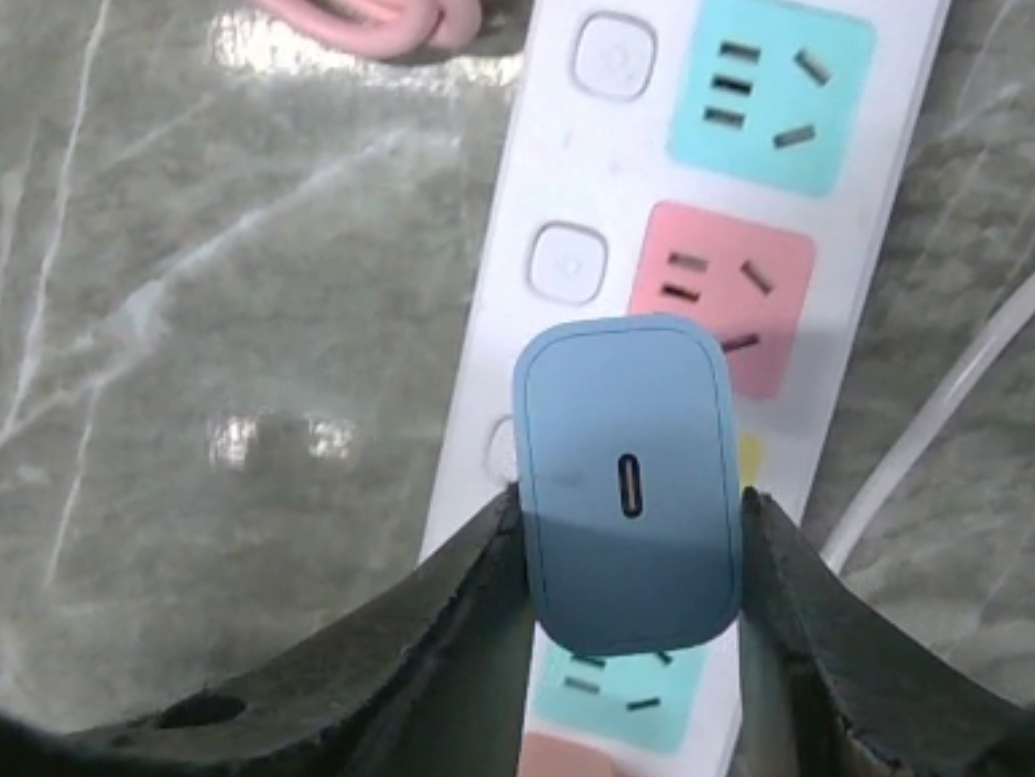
- gripper aperture needed for the blue plug at (627, 426)? Give it in mm. Just the number.
= 27
- Is the teal socket at (775, 76)'s width under 70 mm? Reply YES or NO.
= YES
- The blue plug at (627, 426) vs the teal socket at (775, 76), which is nearer the lens?
= blue plug
- Looking at this picture, how long is the blue plug at (627, 426)? Give it in mm. Just the number.
= 43
